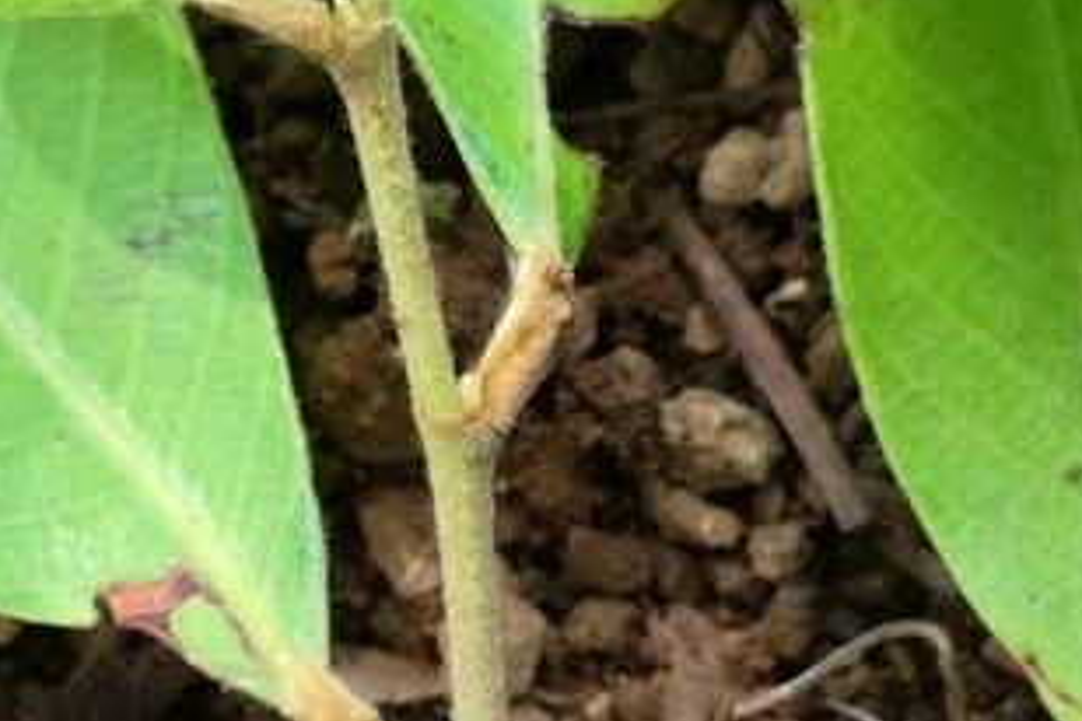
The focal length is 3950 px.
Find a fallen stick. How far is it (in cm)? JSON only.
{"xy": [772, 372], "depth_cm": 35.5}
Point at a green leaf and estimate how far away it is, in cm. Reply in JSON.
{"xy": [1052, 260], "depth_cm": 32.5}
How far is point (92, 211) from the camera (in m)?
0.333
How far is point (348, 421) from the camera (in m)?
0.355
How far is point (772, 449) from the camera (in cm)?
35.2
